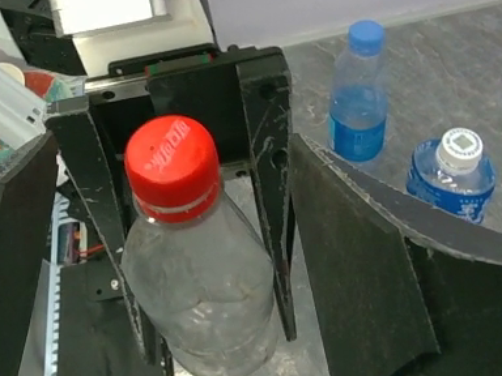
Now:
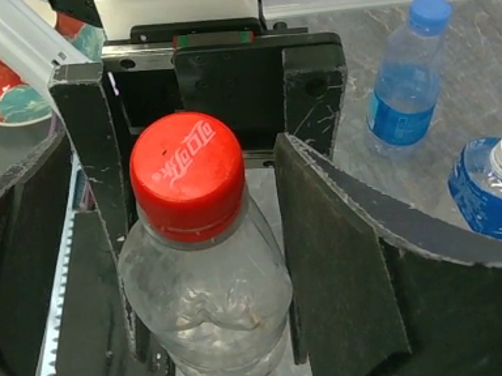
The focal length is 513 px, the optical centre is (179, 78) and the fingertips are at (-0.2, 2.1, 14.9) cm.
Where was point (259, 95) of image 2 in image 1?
[222, 110]
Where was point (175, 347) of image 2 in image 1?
[179, 333]
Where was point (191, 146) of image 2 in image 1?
[172, 140]
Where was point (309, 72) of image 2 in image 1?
[260, 79]
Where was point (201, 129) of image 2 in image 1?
[179, 127]
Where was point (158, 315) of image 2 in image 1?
[161, 300]
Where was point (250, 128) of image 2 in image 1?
[220, 141]
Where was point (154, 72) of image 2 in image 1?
[132, 100]
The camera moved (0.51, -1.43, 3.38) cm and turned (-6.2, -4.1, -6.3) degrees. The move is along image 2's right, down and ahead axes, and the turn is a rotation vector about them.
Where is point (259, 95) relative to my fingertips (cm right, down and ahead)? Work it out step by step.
In image 1: (222, 110)
Lens distortion: small
Without the rotation = (222, 110) rotated by (6.2, 4.1, 6.3) degrees = (258, 61)
Parallax in y = 61 − 95 = -34 px
Pixels from centre = 61 − 78 = -17 px
Depth = (focal length × move down − pixels from centre × move ahead) / parallax = (513 × (-1.43) − (-17) × 3.38) / (-34) = (-733.59 − (-57.46)) / (-34) = -676.13 / (-34) = 19.9 cm
Right of the camera = (x − centre x) × depth / focal length = (259 − 179) × 19.9 / 513 = 3.1 cm
Down from the camera = (y − centre y) × depth / focal length = (95 − 78) × 19.9 / 513 = 0.7 cm
From the fingertips = (right, down, depth) − fingertips = (3.1, 0.7, 19.9) − (-0.2, 2.1, 14.9) = (3.3, -1.4, 5.0) cm
If I closed now, would that point be between the fingertips? no
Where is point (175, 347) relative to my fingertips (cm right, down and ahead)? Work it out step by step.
In image 1: (179, 333)
Lens distortion: small
Without the rotation = (179, 333) rotated by (6.2, 4.1, 6.3) degrees = (191, 268)
Parallax in y = 268 − 347 = -79 px
Pixels from centre = 268 − 78 = 190 px
Depth = (focal length × move down − pixels from centre × move ahead) / parallax = (513 × (-1.43) − 190 × 3.38) / (-79) = (-733.59 − 642.2) / (-79) = -1375.79 / (-79) = 17.4 cm
Right of the camera = (x − centre x) × depth / focal length = (175 − 179) × 17.4 / 513 = -0.1 cm
Down from the camera = (y − centre y) × depth / focal length = (347 − 78) × 17.4 / 513 = 9.1 cm
From the fingertips = (right, down, depth) − fingertips = (-0.1, 9.1, 17.4) − (-0.2, 2.1, 14.9) = (0.1, 7.0, 2.5) cm
If I closed now, would that point be between the fingertips? no
